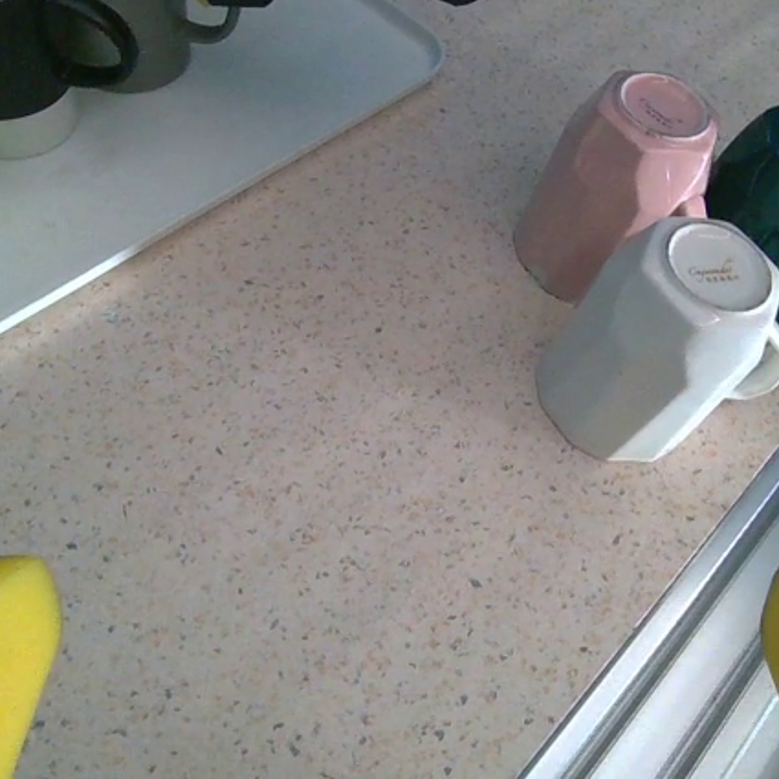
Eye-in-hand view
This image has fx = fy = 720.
1. After a quarter turn clockwise of the image, which of the white mug at column 664, row 340 or the pink mug at column 618, row 175 lies closer to the right edge?
A) the pink mug
B) the white mug
A
2. From the camera's perspective, should a hand pushing the white mug at column 664, row 340 sideways toward the gripper start on its left or right side?
A) right
B) left
A
3. Should the operator aim the camera further left or right to push the white mug at column 664, row 340 out of the frame sooner?
A) right
B) left
B
4. If this photo were printed on thin paper, held up to a light and viewed from the back, on which side would the pink mug at column 618, row 175 be: left or right?
A) left
B) right
A
